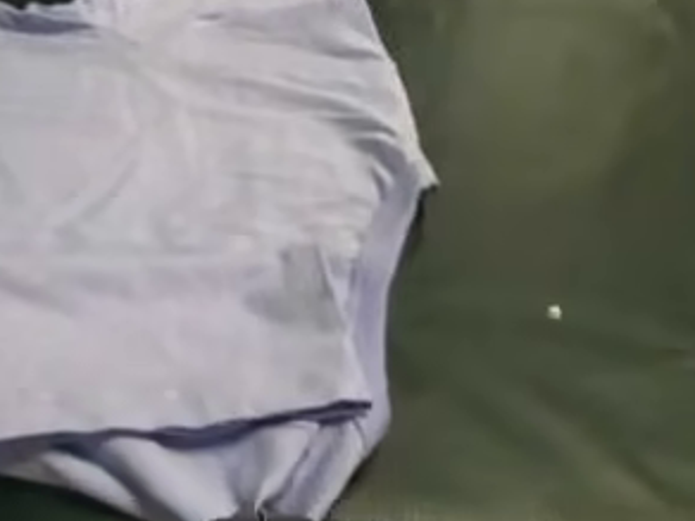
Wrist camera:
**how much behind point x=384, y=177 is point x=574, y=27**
approximately 13cm

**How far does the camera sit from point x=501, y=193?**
approximately 37cm

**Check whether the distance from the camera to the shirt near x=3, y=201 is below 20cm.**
no

